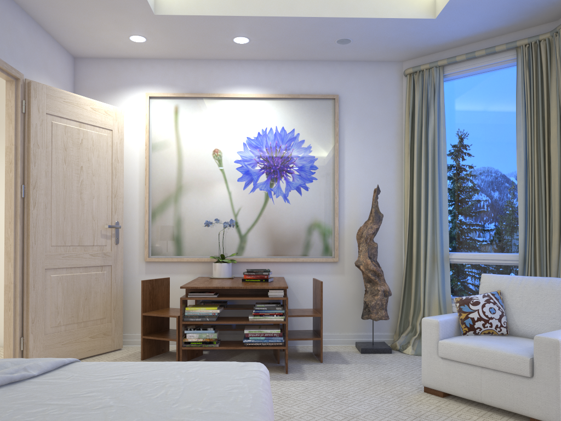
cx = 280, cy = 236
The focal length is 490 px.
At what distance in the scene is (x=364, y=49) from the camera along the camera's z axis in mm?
4008

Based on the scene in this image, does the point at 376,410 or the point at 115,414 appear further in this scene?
the point at 376,410

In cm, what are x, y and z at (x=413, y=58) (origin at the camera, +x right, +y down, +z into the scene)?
(116, -155, 422)

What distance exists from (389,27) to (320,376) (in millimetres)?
2574

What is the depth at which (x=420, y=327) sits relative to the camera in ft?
13.2

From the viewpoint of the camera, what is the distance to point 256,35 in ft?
12.3

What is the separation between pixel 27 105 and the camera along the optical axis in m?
3.34

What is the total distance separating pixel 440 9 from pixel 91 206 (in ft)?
9.65

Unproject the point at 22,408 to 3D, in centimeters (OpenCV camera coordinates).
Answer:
(-59, 40, 112)

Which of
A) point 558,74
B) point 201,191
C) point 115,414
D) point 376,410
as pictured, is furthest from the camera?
point 201,191

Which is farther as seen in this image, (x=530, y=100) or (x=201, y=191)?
(x=201, y=191)

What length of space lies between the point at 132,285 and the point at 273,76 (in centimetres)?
220

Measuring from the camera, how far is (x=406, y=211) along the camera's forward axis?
421 centimetres

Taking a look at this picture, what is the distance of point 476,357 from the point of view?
2633 millimetres

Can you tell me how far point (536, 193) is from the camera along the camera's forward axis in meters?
3.52

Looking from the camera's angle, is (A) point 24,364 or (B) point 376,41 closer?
(A) point 24,364

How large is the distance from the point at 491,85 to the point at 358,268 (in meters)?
1.83

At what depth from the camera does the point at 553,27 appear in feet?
11.5

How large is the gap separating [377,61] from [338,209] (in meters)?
1.35

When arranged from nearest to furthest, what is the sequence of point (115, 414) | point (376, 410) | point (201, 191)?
point (115, 414), point (376, 410), point (201, 191)

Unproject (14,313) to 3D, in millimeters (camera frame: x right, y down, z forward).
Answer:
(-1799, 522, 3282)

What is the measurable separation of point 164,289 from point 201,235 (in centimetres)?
58

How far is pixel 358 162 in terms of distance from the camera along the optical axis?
428cm
